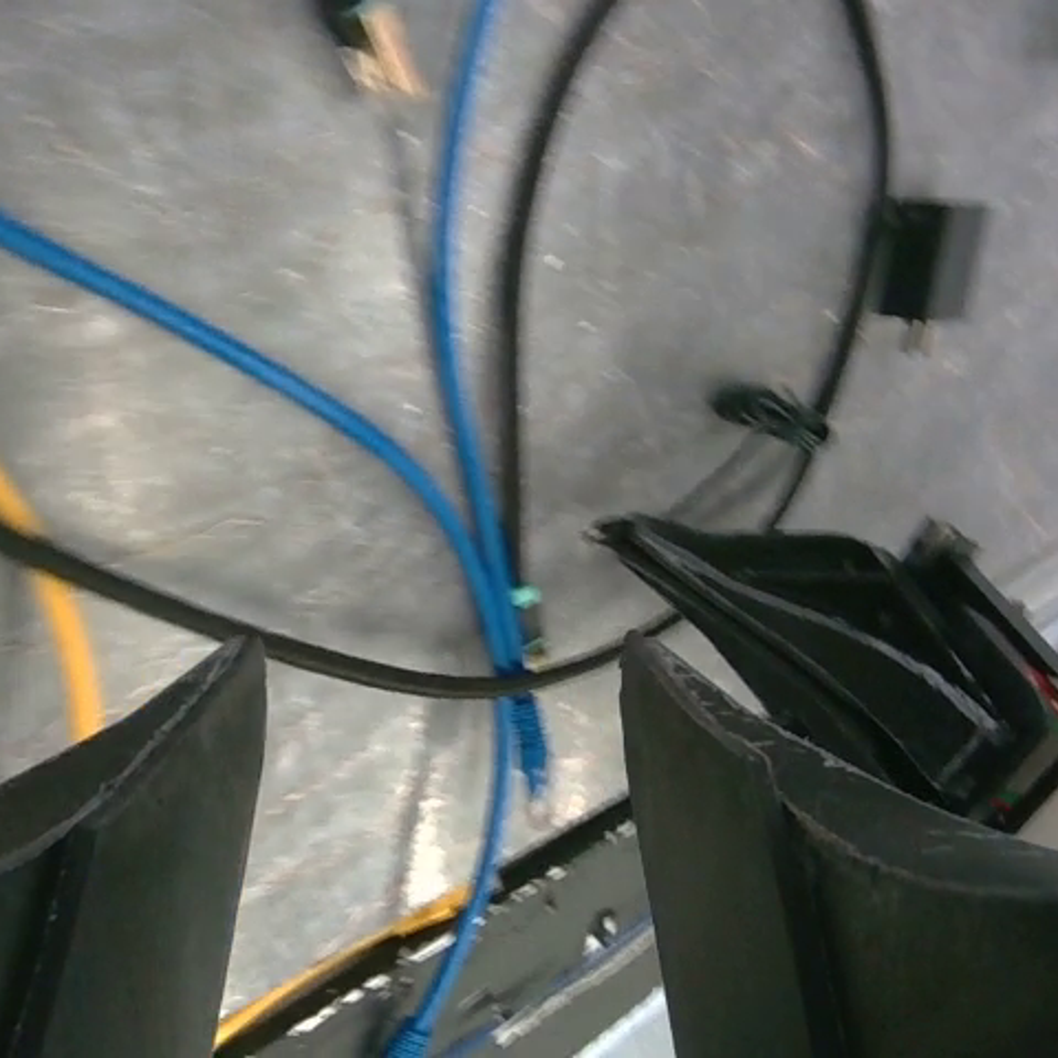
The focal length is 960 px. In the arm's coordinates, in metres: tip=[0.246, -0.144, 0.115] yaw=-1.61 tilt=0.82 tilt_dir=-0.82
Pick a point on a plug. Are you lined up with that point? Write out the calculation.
Plug: pixel (937, 230)
Spot straight below the gripper: (176, 490)
Gap right in the image: about 0.317 m
Gap up in the image: about 0.056 m
Image right, in the arm's axes = (cos(yaw), sin(yaw)) = (cos(-1.61), sin(-1.61)) = (-0.039, -0.999)
Image up, in the arm's axes = (-sin(yaw), cos(yaw)) = (0.999, -0.039)
Move = gap right * image right + gap up * image up = 0.317 * (-0.039, -0.999) + 0.056 * (0.999, -0.039) = (0.044, -0.319) m
Goal = tip + move = (0.246, -0.144) + (0.044, -0.319) = (0.290, -0.463) m
Distance to move = sqrt(0.044^2 + (-0.319)^2) = 0.322 m
Lined up (within 0.02 m)? 0.322 >= 0.02, so no
